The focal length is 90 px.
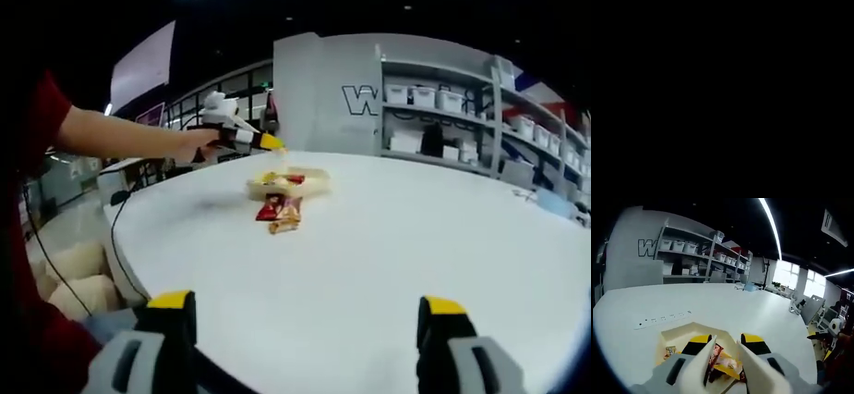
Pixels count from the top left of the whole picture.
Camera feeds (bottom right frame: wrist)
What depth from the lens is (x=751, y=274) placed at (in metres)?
5.274

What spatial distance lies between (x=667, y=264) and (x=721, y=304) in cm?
187.9

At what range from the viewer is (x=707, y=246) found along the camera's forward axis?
2491 mm

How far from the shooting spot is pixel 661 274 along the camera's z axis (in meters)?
0.667

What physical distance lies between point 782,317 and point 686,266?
8.174 feet

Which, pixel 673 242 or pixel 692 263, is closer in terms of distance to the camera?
pixel 673 242

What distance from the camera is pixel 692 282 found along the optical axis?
2578 millimetres

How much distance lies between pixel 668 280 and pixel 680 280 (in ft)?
1.148

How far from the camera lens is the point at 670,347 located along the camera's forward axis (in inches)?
5.74

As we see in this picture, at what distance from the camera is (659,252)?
1181mm

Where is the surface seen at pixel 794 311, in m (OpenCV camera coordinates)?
(0.620, 0.140, 0.585)

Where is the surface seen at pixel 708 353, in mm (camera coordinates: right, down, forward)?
(-16, 52, 64)

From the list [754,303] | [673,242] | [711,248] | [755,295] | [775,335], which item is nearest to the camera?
[775,335]

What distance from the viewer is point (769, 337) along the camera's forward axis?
0.913 feet

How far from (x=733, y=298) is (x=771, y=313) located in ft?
1.048

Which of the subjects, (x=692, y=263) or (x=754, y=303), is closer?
(x=754, y=303)

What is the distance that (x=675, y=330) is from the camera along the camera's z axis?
0.628 ft
